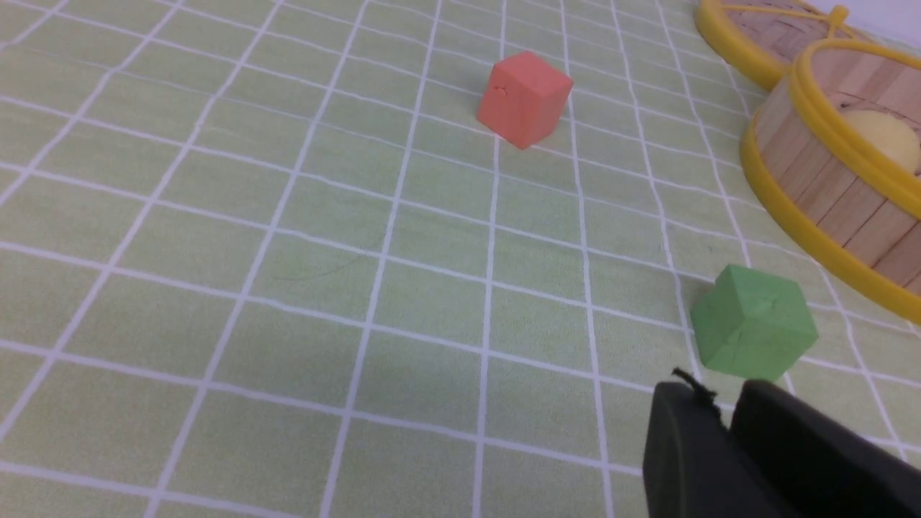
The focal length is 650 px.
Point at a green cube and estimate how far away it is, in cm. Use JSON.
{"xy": [753, 321], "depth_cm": 27.1}
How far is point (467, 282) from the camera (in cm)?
28.7
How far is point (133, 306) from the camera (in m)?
0.233
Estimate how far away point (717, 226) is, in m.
0.374
